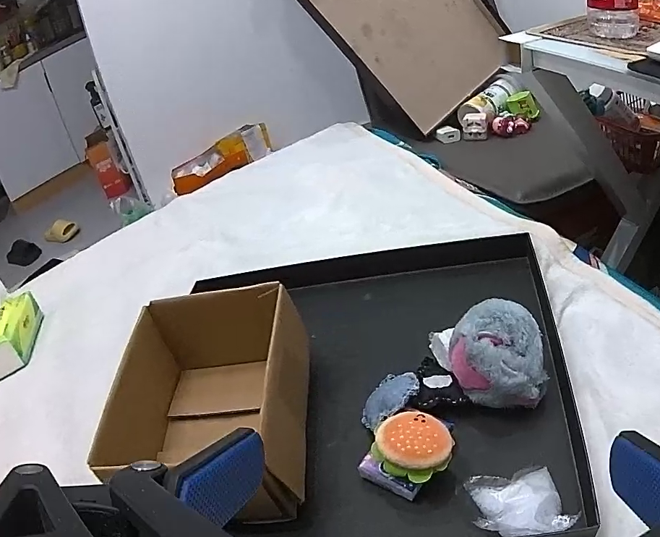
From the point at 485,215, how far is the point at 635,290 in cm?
22.4

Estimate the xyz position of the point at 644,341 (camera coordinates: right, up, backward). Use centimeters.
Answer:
(29.3, -6.7, -44.0)

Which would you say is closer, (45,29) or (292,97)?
(292,97)

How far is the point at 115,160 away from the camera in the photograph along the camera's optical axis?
227.0 cm

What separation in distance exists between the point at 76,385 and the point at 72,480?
6.59 inches

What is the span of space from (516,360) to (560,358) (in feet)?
0.179

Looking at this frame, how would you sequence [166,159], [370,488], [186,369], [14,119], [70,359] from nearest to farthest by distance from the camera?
1. [370,488]
2. [186,369]
3. [70,359]
4. [166,159]
5. [14,119]

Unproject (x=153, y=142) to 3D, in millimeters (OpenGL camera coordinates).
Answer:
(-619, 432, -1761)

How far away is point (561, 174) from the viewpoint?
0.775m

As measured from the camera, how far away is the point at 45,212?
2504 mm

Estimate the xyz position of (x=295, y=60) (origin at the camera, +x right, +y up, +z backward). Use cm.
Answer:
(-14.6, 74.4, -184.3)

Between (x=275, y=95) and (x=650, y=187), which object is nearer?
(x=650, y=187)

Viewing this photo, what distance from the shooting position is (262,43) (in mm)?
1767

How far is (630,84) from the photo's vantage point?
0.439 meters

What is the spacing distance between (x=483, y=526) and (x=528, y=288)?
28.5 cm

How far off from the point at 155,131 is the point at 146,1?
0.444 metres

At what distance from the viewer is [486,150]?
90.5 centimetres

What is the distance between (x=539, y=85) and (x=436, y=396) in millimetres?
390

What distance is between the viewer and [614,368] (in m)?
0.434

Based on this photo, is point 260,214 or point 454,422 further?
point 260,214

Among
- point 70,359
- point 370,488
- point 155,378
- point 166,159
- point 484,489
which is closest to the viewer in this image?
point 484,489

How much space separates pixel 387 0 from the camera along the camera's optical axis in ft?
3.196

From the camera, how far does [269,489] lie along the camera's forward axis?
374 millimetres
